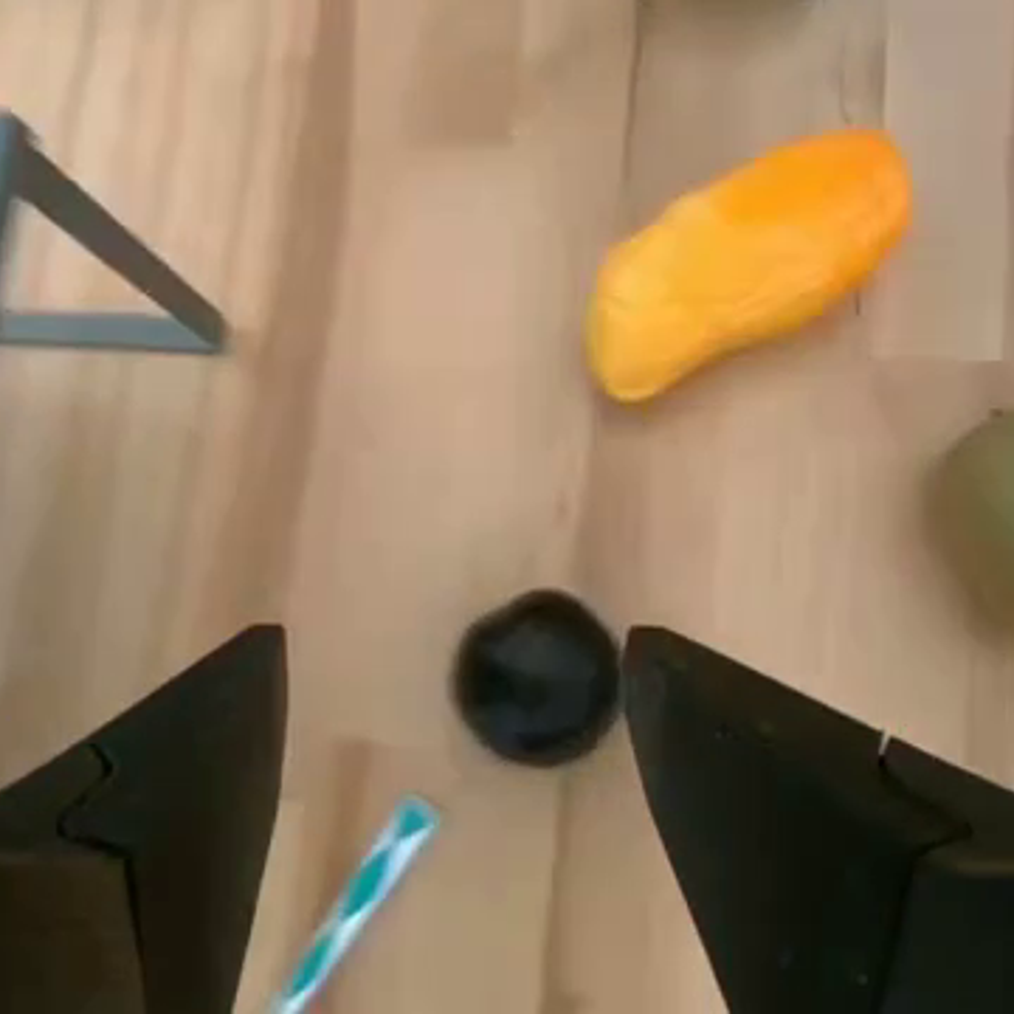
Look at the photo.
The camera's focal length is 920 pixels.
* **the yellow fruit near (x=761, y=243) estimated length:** 11.0 centimeters
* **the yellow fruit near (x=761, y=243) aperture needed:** 5.5 centimeters
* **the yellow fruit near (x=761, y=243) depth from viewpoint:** 29.0 centimeters
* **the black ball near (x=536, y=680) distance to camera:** 28.3 centimeters
